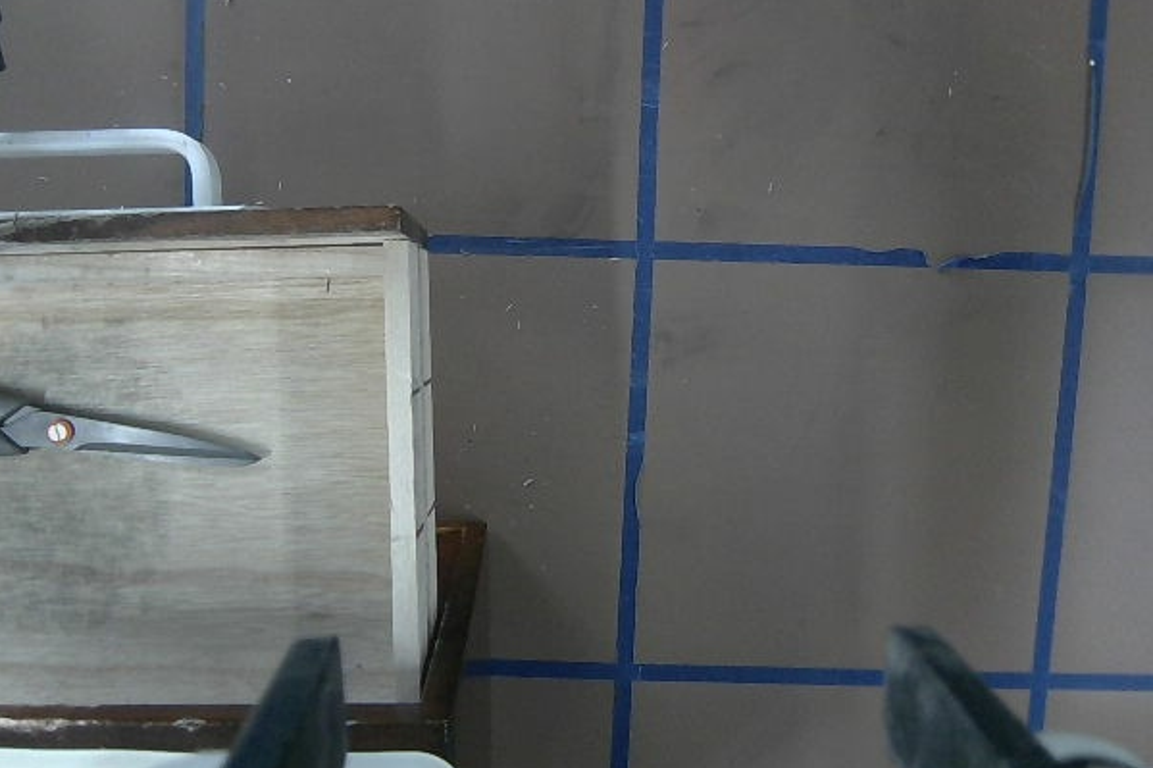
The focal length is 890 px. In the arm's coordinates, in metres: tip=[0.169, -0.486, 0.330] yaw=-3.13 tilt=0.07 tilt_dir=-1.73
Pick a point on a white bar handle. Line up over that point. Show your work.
White bar handle: at (29, 145)
Going straight down, the gripper lands at: (561, 418)
Gap right in the image ≈ -0.199 m
Gap up in the image ≈ 0.127 m
Image right, in the arm's axes = (cos(yaw), sin(yaw)) = (cos(-3.13), sin(-3.13)) = (-1.000, -0.012)
Image up, in the arm's axes = (-sin(yaw), cos(yaw)) = (0.012, -1.000)
Move = gap right × image right + gap up × image up = -0.199 × (-1.000, -0.012) + 0.127 × (0.012, -1.000) = (0.201, -0.125) m
Goal = tip + move = (0.169, -0.486) + (0.201, -0.125) = (0.370, -0.611) m
Distance to move = √(0.201² + (-0.125)²) = 0.237 m
Lined up before the move (within 0.02 m)? 0.237 ≥ 0.02, so no
